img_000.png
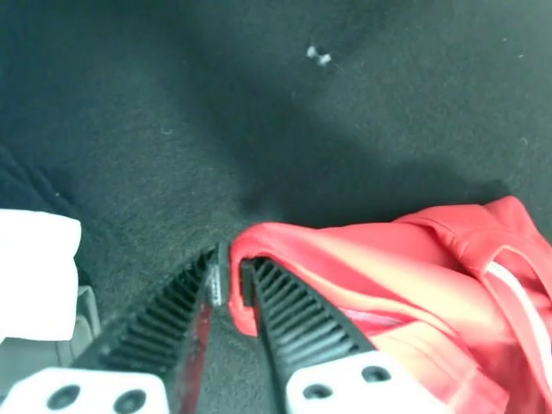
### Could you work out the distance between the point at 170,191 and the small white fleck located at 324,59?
Estimated: 4.3 inches.

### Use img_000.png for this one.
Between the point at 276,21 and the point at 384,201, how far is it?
Looks like 4.4 inches.

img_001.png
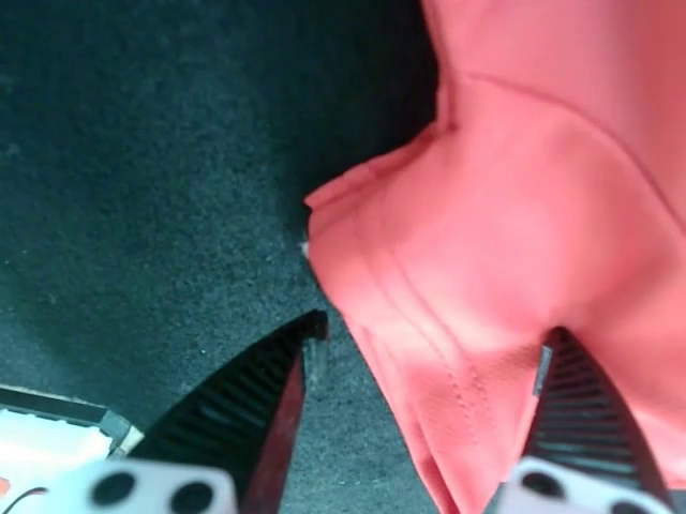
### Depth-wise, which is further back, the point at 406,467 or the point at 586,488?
It's the point at 406,467.

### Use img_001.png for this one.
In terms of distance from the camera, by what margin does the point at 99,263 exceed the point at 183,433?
About 2.3 inches further away.

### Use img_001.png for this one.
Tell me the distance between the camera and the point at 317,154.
The depth is 4.3 inches.

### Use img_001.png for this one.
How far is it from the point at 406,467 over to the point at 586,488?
Roughly 4.5 inches in a straight line.

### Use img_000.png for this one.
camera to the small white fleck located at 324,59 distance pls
Approximately 8.3 inches.

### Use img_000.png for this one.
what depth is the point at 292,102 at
8.3 inches from the camera.

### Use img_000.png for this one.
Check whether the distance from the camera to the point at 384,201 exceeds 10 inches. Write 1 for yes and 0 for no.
0

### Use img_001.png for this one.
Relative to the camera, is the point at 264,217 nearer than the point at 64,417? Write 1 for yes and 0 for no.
1

